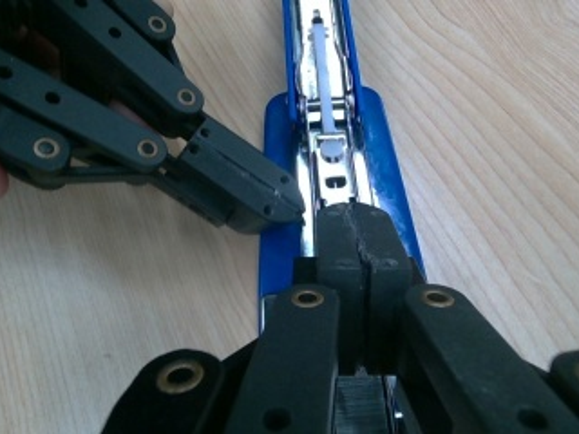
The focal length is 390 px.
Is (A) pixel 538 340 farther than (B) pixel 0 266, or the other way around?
(B) pixel 0 266

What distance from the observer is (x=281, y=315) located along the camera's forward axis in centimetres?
6.7

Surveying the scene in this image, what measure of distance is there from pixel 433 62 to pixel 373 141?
60 mm

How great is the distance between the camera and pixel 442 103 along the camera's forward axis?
0.542 feet

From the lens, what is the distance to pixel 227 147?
0.114 meters

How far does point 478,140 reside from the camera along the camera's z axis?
6.17 inches

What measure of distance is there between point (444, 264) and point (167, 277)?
0.101m

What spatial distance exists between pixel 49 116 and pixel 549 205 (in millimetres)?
163

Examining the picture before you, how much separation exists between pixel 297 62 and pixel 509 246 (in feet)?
0.337

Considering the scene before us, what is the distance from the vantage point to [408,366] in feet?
0.233

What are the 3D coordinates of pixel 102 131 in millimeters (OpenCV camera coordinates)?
(-46, -21, 100)

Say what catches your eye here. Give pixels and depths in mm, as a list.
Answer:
- metal magazine channel [330,170]: 108 mm

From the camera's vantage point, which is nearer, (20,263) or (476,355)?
(476,355)

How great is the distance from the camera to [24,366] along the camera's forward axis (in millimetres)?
141

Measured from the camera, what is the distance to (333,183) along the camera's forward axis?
106 mm

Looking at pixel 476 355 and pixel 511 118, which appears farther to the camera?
pixel 511 118

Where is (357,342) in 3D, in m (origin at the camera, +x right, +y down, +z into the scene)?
(0.014, 0.026, 0.080)

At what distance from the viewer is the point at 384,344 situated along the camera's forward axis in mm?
78
